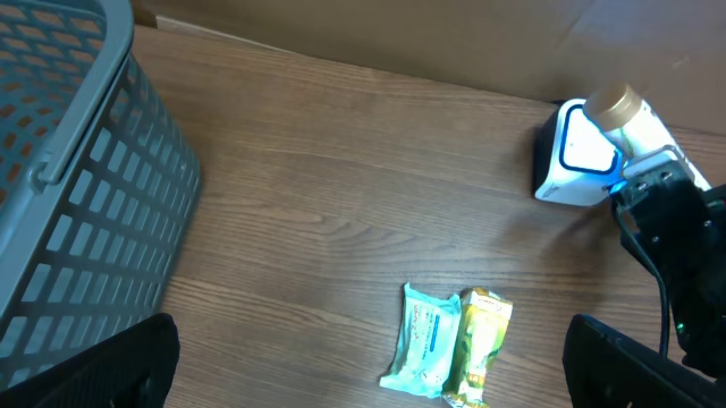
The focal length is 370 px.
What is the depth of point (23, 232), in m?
0.225
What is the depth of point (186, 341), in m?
0.465
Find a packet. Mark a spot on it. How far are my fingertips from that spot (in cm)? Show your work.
Where the fingertips would meet: at (361, 336), depth ≈ 9.5 cm
Packet: at (416, 377), depth ≈ 42.9 cm
Ahead = object depth - fingertip depth = 42.9 - 9.5 = 33.4 cm
Right of the fingertips ≈ 6.1 cm
Down from the fingertips ≈ 16.8 cm
Distance = √(ahead² + right² + down²) = √(33.4² + 6.1² + 16.8²) = 37.9 cm
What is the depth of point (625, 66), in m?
0.481
